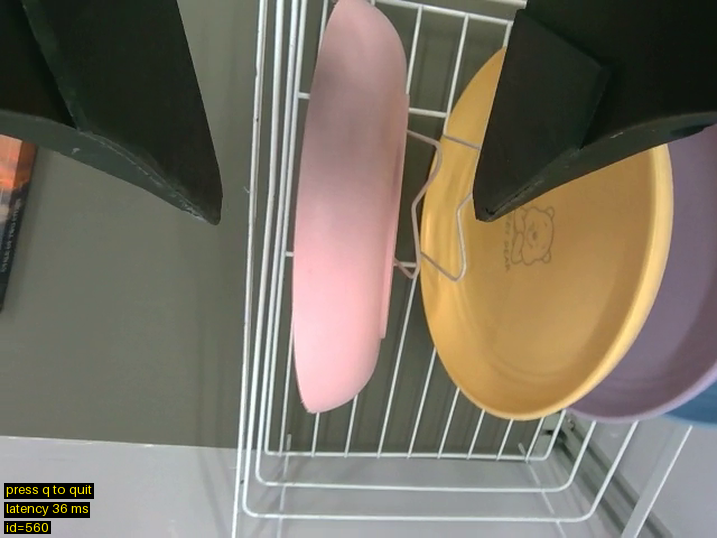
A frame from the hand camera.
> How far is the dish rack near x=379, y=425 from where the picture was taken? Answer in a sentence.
The distance from the camera to the dish rack near x=379, y=425 comes out to 412 mm.
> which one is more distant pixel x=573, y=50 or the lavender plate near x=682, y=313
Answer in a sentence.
Of pixel x=573, y=50 and the lavender plate near x=682, y=313, the one sitting further away is the lavender plate near x=682, y=313.
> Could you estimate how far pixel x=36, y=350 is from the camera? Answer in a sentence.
The image puts pixel x=36, y=350 at a depth of 351 mm.
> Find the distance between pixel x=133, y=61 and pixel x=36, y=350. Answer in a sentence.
The direct distance between pixel x=133, y=61 and pixel x=36, y=350 works out to 356 mm.
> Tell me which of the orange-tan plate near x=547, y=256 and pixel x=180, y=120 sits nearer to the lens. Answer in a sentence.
Out of the orange-tan plate near x=547, y=256 and pixel x=180, y=120, closest to the camera is pixel x=180, y=120.
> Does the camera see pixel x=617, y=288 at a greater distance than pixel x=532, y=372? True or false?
False.
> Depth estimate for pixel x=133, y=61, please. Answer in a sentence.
The distance from the camera to pixel x=133, y=61 comes out to 87 mm.
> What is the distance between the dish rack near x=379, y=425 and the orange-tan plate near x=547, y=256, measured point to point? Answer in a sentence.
The distance separating the dish rack near x=379, y=425 and the orange-tan plate near x=547, y=256 is roughly 250 mm.
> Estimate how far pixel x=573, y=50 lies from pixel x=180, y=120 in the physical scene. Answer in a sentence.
As the crow flies, pixel x=180, y=120 to pixel x=573, y=50 is 91 mm.
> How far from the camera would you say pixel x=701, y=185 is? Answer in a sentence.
The distance between the lens and pixel x=701, y=185 is 205 mm.
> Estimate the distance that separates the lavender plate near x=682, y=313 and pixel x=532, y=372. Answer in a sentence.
Pixel x=532, y=372 lies at a distance from the lavender plate near x=682, y=313 of about 75 mm.
